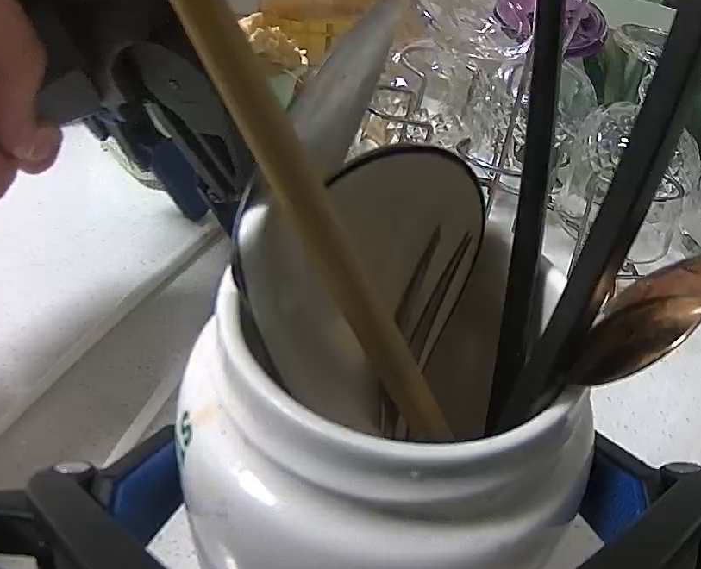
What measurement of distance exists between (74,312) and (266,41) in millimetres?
179

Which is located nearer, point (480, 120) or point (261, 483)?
point (261, 483)

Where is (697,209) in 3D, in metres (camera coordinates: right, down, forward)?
(0.212, -0.046, 0.348)

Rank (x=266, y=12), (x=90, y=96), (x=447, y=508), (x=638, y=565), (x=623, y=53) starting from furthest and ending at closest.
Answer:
(x=266, y=12)
(x=623, y=53)
(x=90, y=96)
(x=447, y=508)
(x=638, y=565)

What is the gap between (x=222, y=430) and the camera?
0.093m

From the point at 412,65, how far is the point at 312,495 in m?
0.263

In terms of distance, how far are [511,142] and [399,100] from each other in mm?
60

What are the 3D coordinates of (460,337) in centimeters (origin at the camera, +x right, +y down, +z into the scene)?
(2.0, 0.9, 11.2)

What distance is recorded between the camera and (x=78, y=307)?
11.06 inches

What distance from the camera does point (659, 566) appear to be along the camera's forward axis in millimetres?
65

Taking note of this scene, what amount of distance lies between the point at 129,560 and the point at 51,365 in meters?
0.211

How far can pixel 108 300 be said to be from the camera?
0.937 feet

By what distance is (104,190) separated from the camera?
35.9cm

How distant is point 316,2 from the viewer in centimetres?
39.9

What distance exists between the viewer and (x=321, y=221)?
81 mm

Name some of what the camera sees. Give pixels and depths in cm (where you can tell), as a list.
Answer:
- wooden stick [225, 43]: 6.7 cm
- white jar [363, 509]: 8.5 cm
- spoon [656, 319]

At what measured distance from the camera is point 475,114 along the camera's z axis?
0.304 metres

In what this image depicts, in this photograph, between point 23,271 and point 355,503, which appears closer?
point 355,503
